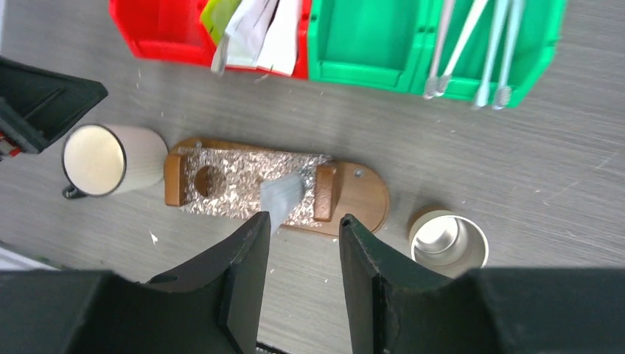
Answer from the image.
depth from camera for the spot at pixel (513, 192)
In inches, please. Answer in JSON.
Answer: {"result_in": 15.7}
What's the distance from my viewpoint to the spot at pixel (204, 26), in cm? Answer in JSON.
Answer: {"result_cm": 33.9}
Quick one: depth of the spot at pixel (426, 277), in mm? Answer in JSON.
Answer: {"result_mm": 75}
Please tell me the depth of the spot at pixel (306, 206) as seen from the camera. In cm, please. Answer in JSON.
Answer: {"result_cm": 34.5}
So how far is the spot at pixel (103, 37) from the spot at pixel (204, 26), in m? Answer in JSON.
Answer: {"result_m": 0.232}
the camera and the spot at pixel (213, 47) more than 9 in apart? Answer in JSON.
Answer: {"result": true}
